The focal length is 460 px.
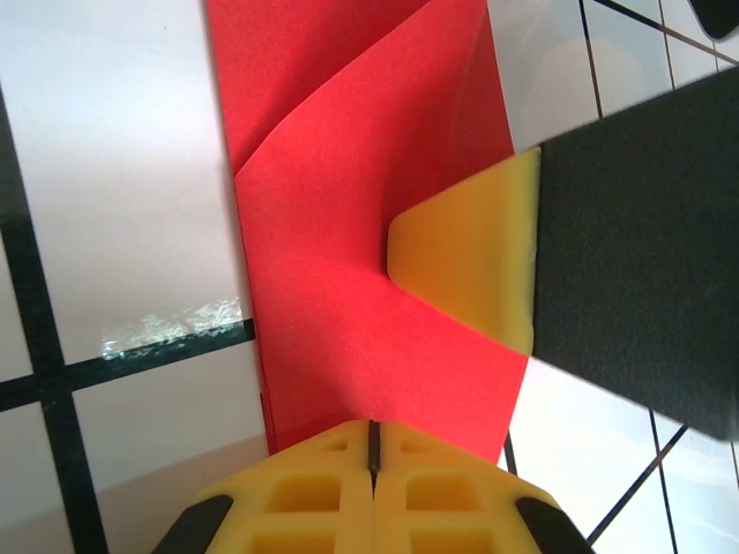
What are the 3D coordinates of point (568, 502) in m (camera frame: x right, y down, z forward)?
(0.066, 0.073, 0.148)

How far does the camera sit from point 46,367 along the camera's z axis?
66 millimetres

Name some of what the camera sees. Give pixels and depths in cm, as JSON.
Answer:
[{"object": "red paper", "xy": [348, 230], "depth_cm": 10.0}]

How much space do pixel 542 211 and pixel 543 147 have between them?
11 millimetres

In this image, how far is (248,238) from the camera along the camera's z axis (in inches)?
3.39

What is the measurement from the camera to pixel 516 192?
0.250 feet

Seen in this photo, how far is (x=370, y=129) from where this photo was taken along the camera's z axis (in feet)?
0.344

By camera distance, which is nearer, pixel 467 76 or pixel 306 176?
pixel 306 176

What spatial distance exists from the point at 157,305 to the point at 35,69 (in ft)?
0.130

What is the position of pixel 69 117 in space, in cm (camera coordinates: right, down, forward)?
(-4.6, -2.5, 7.0)

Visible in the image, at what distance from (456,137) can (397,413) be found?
0.075 metres

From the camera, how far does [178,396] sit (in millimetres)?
77

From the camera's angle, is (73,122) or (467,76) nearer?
(73,122)

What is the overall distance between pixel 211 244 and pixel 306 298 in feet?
0.070

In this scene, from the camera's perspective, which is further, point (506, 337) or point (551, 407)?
point (551, 407)

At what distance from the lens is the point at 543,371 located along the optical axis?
14.6cm

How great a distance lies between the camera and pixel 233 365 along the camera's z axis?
0.083 metres

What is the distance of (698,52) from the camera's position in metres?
0.286
